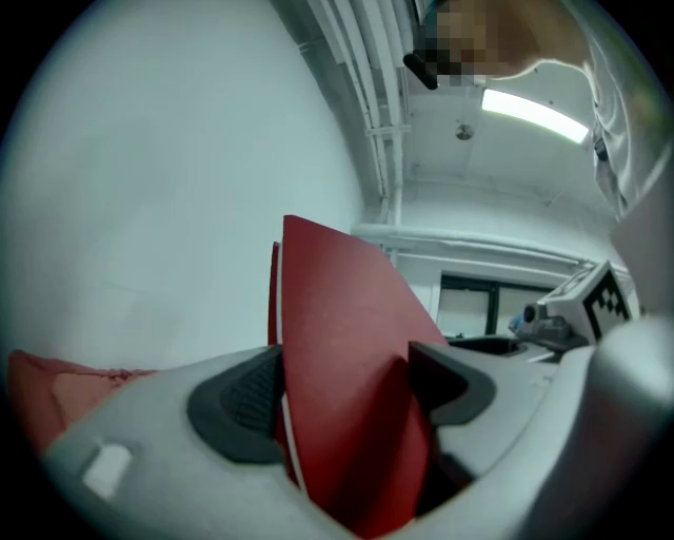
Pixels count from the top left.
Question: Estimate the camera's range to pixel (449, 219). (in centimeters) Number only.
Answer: 183.2

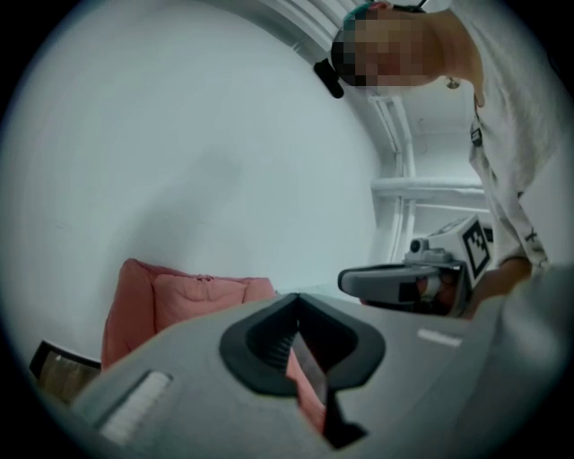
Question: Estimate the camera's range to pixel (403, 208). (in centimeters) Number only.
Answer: 155.0

